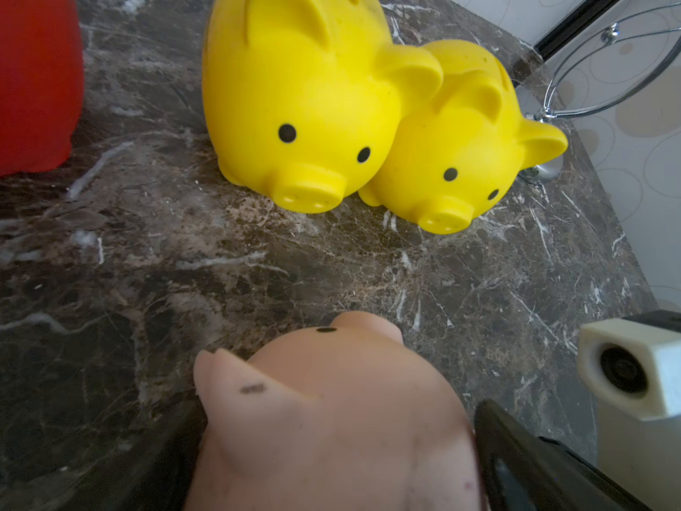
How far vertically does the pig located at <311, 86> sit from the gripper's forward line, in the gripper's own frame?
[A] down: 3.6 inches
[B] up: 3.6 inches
[B] up: 3.6 inches
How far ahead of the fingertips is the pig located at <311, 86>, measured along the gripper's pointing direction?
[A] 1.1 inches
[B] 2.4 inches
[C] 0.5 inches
[B] 2.4 inches
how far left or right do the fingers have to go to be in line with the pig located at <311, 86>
left: 0.4 inches
